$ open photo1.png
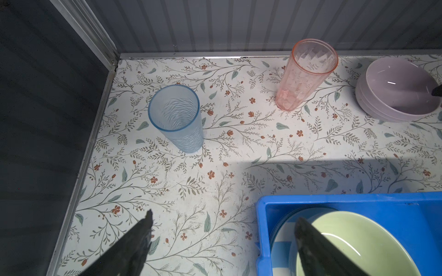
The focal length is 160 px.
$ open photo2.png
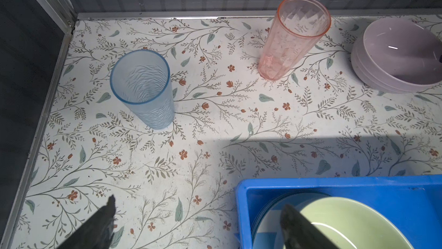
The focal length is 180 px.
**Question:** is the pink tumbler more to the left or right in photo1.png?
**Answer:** Right.

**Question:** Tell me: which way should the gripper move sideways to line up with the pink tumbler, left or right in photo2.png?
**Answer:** Right.

